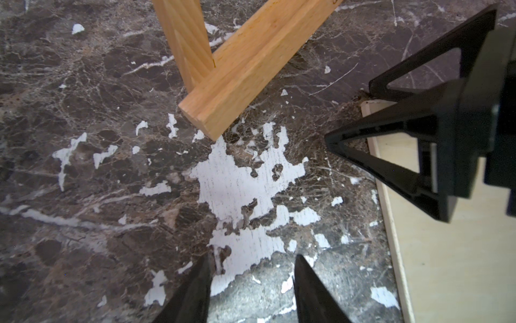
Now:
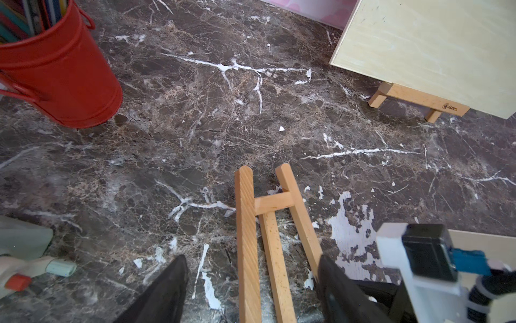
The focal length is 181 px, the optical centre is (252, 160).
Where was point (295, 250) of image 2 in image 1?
[123, 244]
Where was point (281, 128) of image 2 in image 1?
[77, 28]
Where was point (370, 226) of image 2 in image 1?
[281, 158]
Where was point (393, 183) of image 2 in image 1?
[328, 69]
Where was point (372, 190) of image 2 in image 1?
[284, 92]
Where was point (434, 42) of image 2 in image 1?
out of view
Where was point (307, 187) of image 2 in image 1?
[142, 124]
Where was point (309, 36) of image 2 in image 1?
out of view
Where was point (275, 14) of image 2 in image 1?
out of view
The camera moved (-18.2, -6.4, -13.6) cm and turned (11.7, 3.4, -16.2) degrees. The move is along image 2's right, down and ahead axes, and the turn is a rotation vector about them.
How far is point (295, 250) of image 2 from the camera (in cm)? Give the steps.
Same point in image 1: (123, 244)
Lens distortion: small, but non-square pixels can throw off triangulation
Depth by eye ≈ 25.3 cm
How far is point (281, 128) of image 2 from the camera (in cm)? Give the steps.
Same point in image 1: (77, 28)
Lens distortion: small, but non-square pixels can throw off triangulation
Depth by eye ≈ 30.9 cm
